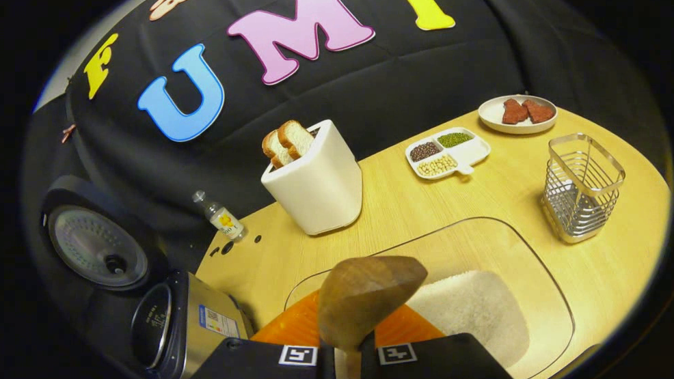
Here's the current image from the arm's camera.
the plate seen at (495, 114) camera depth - 41.8 cm
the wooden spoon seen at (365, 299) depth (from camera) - 6.7 cm
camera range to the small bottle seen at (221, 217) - 51.7 cm
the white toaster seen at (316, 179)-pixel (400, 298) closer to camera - Pixel (400, 298)
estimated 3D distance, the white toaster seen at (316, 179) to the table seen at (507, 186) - 30.2 cm
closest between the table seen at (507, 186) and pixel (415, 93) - The table seen at (507, 186)
